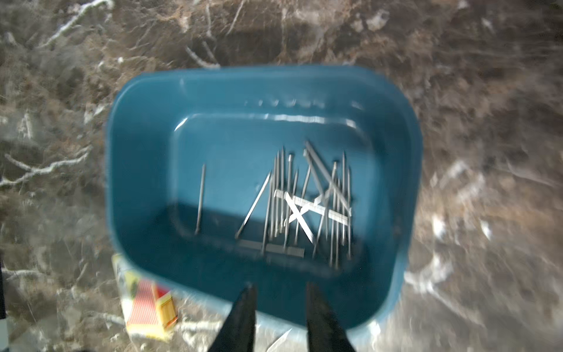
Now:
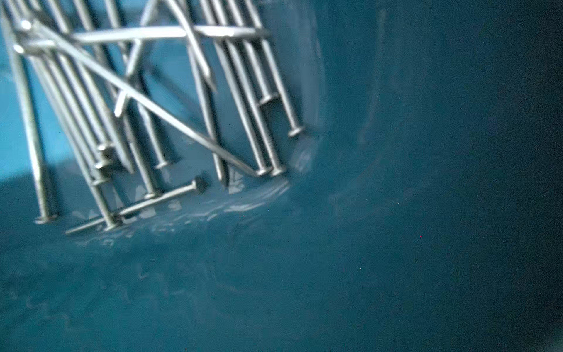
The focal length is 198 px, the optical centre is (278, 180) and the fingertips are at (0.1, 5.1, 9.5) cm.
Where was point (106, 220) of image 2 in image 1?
[261, 250]
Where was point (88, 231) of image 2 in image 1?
[251, 249]
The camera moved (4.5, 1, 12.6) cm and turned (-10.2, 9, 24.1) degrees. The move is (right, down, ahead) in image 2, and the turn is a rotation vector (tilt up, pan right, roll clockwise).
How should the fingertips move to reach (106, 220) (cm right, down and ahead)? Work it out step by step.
Same point in image 1: (261, 250)
Lens distortion: small
With the camera's turn undone = (261, 250) rotated by (10.2, -9, -24.1) degrees = (254, 221)
Parallax in x = 254 - 106 = 148 px
Pixels from centre = 254 - 278 = -24 px
Depth = (focal length * move right - pixels from centre * move ahead) / parallax = (198 * 4.5 - (-24) * 12.6) / 148 = (891 - (-302.4)) / 148 = 1193.4 / 148 = 8.1 cm
Right of the camera ~ -7.2 cm
Down from the camera ~ 1.5 cm
From the fingertips = (right, down, depth) - fingertips = (-7.2, 1.5, 8.1) - (0.1, 5.1, 9.5) = (-7.3, -3.6, -1.4) cm
Would closing now pinch that exact spot? no
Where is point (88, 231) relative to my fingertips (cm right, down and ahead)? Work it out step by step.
Same point in image 1: (251, 249)
Lens distortion: small
With the camera's turn undone = (251, 249) rotated by (10.2, -9, -24.1) degrees = (244, 225)
Parallax in x = 244 - 88 = 156 px
Pixels from centre = 244 - 278 = -34 px
Depth = (focal length * move right - pixels from centre * move ahead) / parallax = (198 * 4.5 - (-34) * 12.6) / 156 = (891 - (-428.4)) / 156 = 1319.4 / 156 = 8.5 cm
Right of the camera ~ -8.2 cm
Down from the camera ~ 2.0 cm
From the fingertips = (right, down, depth) - fingertips = (-8.2, 2.0, 8.5) - (0.1, 5.1, 9.5) = (-8.3, -3.1, -1.0) cm
Would closing now pinch that exact spot? no
